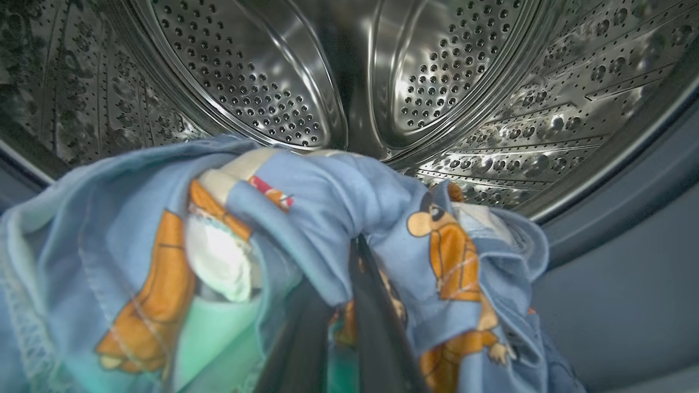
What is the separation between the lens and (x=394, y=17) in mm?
286

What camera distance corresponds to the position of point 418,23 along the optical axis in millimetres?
290

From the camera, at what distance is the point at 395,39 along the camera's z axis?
0.981ft

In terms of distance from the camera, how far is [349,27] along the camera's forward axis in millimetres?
289

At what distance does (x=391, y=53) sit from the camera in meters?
0.31

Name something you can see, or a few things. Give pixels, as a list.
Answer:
- grey gasket (628,273)
- clothes (327,218)
